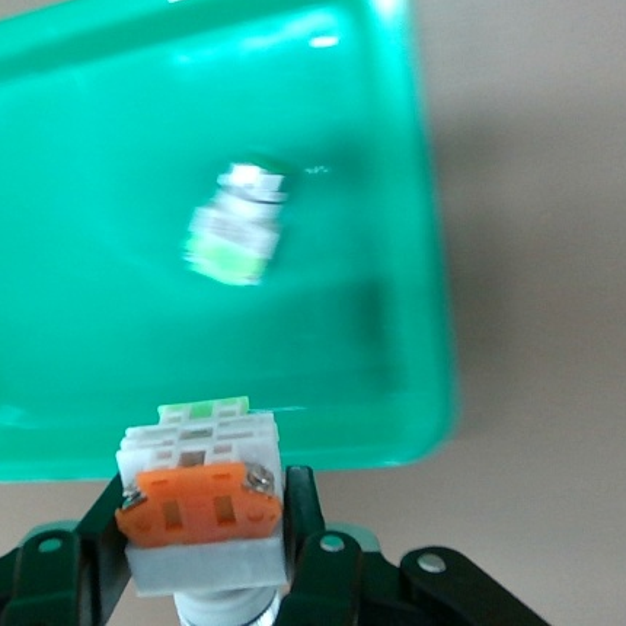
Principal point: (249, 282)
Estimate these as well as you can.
Write the position of the orange-block switch relative to the camera as x, y, z, in cm, using the axes x right, y down, z forward.

[-0.9, 4.9, 12.4]

